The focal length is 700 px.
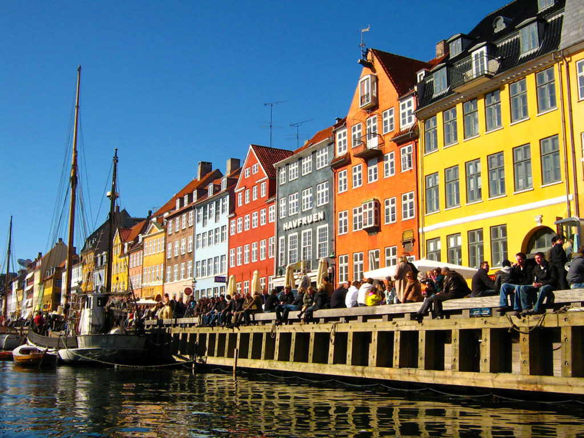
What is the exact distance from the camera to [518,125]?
27547mm

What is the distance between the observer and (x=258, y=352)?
25719 mm

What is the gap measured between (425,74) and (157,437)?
88.3 feet

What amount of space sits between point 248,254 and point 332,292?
97.4 ft

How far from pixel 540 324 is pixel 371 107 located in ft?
82.9

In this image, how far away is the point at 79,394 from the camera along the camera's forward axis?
18.8m

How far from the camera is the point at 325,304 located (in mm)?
21531

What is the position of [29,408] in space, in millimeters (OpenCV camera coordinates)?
(-5845, 4217, 15555)

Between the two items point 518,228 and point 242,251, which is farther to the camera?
point 242,251

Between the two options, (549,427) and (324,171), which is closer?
(549,427)

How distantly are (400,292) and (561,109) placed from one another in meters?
11.6

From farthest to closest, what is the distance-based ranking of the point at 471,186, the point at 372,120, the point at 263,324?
the point at 372,120
the point at 471,186
the point at 263,324

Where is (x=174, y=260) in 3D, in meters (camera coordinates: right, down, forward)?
(-11.29, 3.96, 66.88)

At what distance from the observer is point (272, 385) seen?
20516mm

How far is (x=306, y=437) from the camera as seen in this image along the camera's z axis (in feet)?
36.1

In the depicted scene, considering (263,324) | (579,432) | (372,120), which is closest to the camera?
(579,432)

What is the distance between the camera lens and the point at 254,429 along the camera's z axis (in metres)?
12.0

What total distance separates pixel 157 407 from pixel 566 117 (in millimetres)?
18097

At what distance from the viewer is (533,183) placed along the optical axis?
86.9ft

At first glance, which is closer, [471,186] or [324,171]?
[471,186]

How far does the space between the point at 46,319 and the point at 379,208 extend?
2436 cm

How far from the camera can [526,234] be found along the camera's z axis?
2662 cm

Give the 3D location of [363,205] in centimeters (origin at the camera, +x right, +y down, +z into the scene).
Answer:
(379, -71, 3694)
